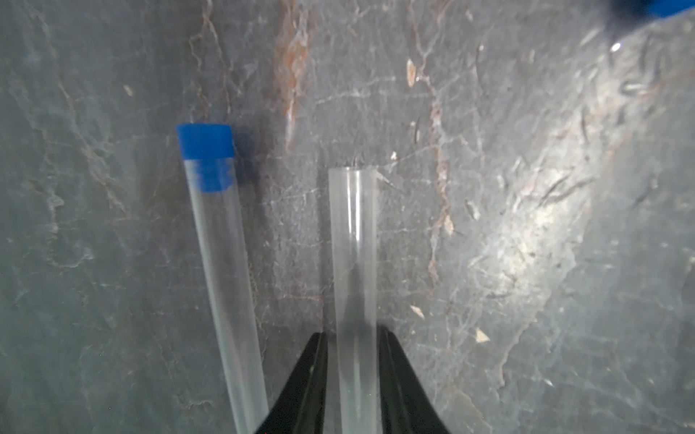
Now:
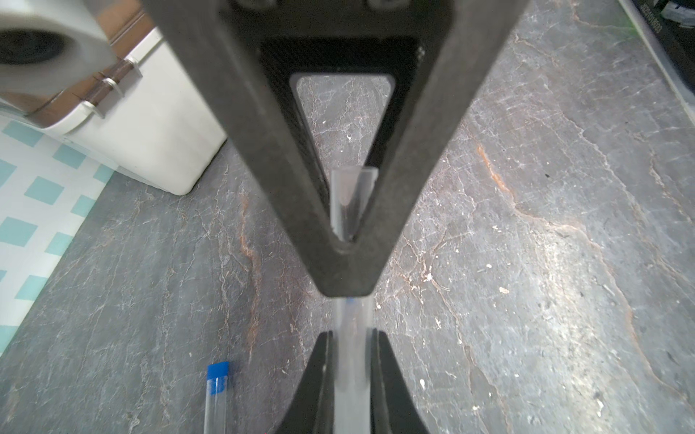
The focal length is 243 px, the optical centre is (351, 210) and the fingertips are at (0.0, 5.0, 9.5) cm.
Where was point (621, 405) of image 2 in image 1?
out of view
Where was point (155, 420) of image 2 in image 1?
[94, 206]
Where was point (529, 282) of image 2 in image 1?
out of view
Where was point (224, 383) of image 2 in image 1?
[230, 172]
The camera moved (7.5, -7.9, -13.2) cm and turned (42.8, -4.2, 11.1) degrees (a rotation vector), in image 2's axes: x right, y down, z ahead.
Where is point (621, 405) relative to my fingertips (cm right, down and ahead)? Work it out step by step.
Same point in image 1: out of view, so can't triangulate
Estimated depth ≈ 14.5 cm
Right of the camera ≈ 16.1 cm
Down from the camera ≈ 11.0 cm
Offset = (right, down, depth) - fingertips = (16.1, 11.0, 14.5) - (0.0, 5.0, 9.5) = (16.1, 6.0, 5.0) cm
Is that point where the fingertips would close? no
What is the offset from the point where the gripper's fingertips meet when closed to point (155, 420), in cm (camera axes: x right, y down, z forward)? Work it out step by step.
Same point in image 1: (94, 206)
Lens distortion: small
With the camera's turn undone = (94, 206) rotated by (-42.8, 4.2, -11.1) degrees = (55, 495)
Shift in x = 55 - 155 = -100 px
Pixels from centre = 55 - 351 = -296 px
Depth = (focal length × move right - pixels from centre × move ahead) / shift = (243 × 7.5 - (-296) × (-13.2)) / (-100) = (1822.5 - 3907.2) / (-100) = -2084.7 / (-100) = 20.8 cm
Right of the camera ≈ -16.9 cm
Down from the camera ≈ 16.8 cm
Offset = (right, down, depth) - fingertips = (-16.9, 16.8, 20.8) - (0.0, 5.0, 9.5) = (-16.9, 11.8, 11.3) cm
Is that point where the fingertips would close? no
